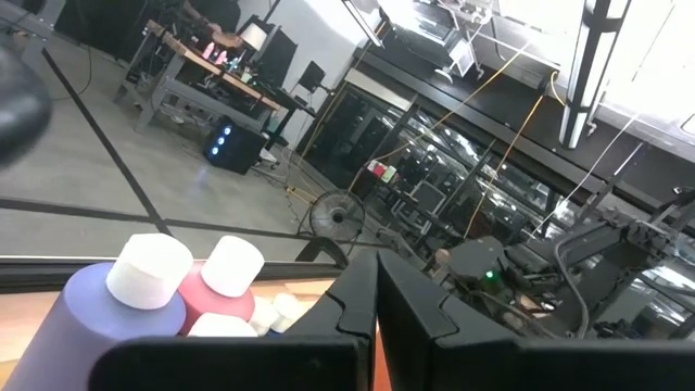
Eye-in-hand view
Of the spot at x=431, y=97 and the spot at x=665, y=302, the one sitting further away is the spot at x=431, y=97.
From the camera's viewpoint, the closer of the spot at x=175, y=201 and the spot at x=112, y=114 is the spot at x=175, y=201.
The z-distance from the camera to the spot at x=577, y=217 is 3.91 m.
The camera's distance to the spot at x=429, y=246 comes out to 4.44 m.
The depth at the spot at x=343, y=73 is 5.20 m.
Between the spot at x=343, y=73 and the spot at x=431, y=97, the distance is 1.37 m.
